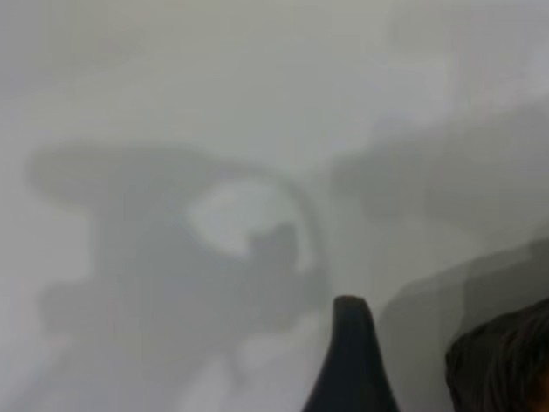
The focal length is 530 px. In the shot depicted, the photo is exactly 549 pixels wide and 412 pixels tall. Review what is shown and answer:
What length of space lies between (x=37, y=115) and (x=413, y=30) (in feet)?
0.760

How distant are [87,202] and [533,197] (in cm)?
27.8

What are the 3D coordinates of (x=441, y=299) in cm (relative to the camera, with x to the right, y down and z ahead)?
(10.5, 5.9, 33.6)

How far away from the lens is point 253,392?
311mm

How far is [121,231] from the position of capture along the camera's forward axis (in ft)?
0.988

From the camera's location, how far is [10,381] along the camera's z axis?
286 millimetres

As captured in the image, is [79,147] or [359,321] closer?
[359,321]

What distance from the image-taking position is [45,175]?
0.296 m

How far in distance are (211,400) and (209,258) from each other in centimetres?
8.0

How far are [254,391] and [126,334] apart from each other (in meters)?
0.080

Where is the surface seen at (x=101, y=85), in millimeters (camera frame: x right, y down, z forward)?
(-97, -68, 306)

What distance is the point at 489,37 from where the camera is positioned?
353 millimetres

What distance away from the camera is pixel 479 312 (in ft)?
1.118

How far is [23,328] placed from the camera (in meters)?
0.289

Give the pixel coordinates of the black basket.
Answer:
(507, 365)

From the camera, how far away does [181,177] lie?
0.309m

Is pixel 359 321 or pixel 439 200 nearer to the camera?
pixel 359 321
